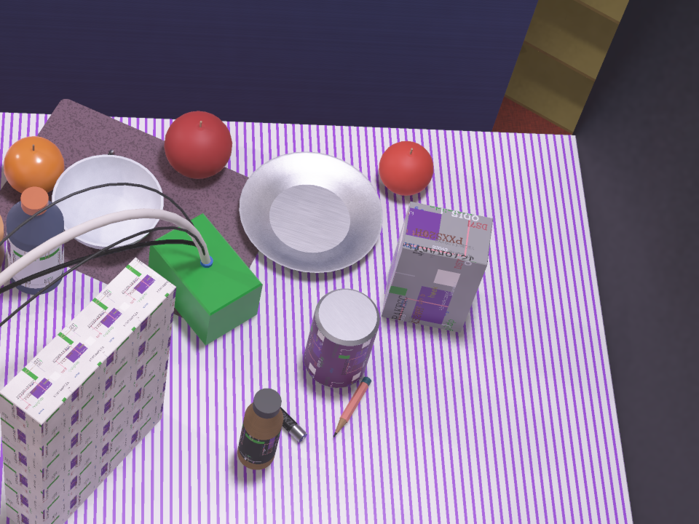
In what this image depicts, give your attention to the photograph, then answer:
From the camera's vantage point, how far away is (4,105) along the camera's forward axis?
8.775ft

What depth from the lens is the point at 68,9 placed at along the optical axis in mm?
2490

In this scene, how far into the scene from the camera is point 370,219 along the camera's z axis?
2140mm

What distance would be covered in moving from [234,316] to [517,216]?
40.2 cm

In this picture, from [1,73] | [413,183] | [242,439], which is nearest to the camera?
[242,439]

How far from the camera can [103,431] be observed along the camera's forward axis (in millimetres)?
1815

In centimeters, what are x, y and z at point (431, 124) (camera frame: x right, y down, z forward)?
(13.0, -21.8, 277.8)

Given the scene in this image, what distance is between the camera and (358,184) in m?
2.164

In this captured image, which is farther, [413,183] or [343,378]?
[413,183]

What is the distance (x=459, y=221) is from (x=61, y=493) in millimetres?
540

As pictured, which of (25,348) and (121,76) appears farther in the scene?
(121,76)

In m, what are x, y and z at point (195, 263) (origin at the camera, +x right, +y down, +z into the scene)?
(-0.177, 0.002, 2.003)

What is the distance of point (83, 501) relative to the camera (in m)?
1.907

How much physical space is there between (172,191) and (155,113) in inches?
23.53

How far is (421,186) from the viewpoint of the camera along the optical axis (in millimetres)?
2151

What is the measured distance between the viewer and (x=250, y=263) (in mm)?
2100

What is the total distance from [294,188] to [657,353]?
1.668ft
